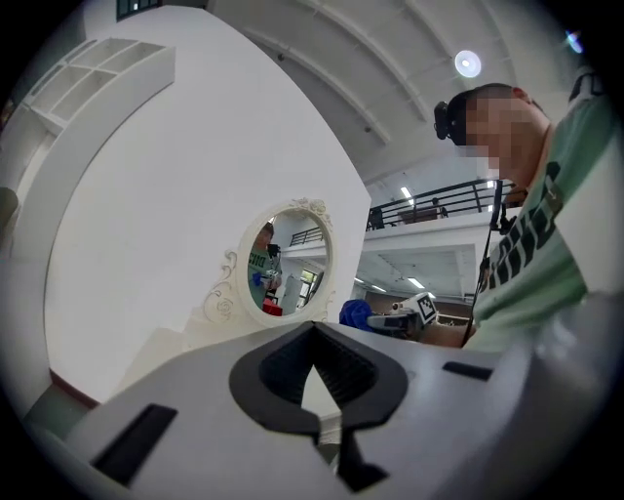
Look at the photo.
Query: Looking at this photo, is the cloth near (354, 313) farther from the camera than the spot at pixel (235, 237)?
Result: No
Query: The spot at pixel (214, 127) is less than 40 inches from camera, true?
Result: Yes
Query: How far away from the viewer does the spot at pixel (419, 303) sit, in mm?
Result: 303
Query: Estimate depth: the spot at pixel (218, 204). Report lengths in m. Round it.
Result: 0.57
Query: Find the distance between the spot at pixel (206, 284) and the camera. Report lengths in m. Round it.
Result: 0.53
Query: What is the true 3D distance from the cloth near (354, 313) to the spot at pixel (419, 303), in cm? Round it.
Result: 17
